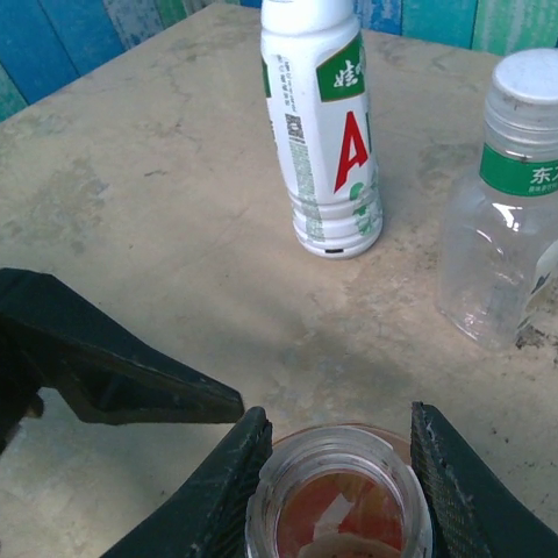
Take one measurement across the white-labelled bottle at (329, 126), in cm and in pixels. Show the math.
Real span ≈ 5.6 cm
Edges: (273, 132), (369, 122)
Span in pixels = √((369 - 273)² + (132 - 122)²) = 97 px
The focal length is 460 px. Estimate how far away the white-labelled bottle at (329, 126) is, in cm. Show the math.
Distance = focal length × real span / span in pixels = 460 × 5.6 / 97 = 26.6 cm
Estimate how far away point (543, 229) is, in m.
0.206
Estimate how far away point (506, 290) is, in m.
0.237
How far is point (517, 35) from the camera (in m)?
0.493
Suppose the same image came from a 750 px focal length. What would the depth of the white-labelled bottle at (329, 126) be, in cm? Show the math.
Distance = focal length × real span / span in pixels = 750 × 5.6 / 97 = 43.3 cm
